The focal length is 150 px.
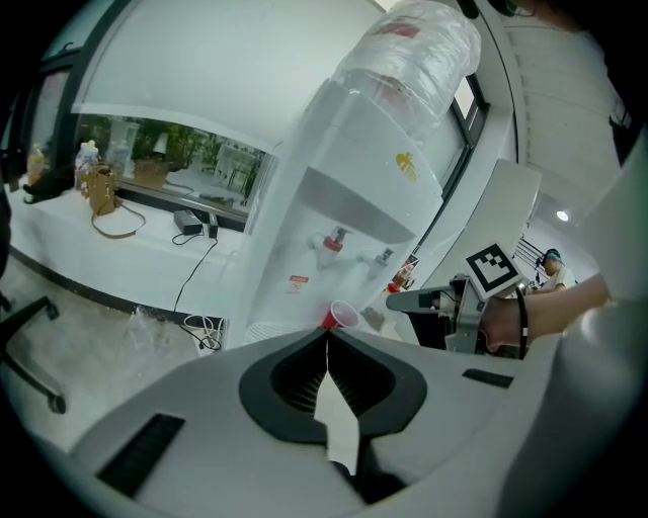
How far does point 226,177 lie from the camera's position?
0.718 meters

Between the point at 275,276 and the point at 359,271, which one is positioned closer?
the point at 275,276

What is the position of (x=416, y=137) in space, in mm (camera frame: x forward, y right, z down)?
(233, 184, -242)

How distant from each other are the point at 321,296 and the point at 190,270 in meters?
0.453

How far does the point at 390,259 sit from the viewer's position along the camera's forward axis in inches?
12.20

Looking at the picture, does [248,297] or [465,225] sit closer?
[248,297]

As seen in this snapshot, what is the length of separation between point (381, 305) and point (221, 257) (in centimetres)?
67.3

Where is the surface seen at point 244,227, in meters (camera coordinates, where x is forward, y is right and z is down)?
(0.693, -0.396, -0.148)

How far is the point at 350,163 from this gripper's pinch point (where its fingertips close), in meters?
0.166

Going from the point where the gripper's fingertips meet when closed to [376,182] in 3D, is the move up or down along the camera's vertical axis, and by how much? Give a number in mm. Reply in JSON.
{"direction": "up", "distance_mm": 149}

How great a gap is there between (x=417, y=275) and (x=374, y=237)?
122.1cm

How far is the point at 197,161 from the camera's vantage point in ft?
1.940

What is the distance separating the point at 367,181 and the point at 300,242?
12.6 cm

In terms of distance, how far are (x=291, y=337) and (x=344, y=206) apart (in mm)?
177

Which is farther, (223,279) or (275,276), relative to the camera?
(223,279)

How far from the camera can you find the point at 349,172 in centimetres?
16.0

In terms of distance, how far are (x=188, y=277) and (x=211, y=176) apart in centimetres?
60.4

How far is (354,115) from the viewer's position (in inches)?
4.95

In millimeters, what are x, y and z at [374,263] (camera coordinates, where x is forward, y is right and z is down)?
(259, 85, 11)

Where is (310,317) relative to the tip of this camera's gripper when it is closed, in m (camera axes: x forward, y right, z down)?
(0.225, -0.042, 0.084)

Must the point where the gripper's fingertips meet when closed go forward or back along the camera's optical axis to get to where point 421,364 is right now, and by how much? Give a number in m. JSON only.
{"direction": "back", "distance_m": 0.054}

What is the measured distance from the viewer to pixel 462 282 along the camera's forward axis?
15.7 cm

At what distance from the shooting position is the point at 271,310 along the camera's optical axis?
0.278 meters

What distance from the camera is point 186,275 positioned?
16.24 inches

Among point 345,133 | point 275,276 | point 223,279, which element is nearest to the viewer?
point 345,133

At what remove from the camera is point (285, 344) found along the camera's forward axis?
0.078 meters

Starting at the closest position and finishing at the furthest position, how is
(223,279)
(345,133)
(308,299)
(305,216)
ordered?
(345,133) → (305,216) → (308,299) → (223,279)
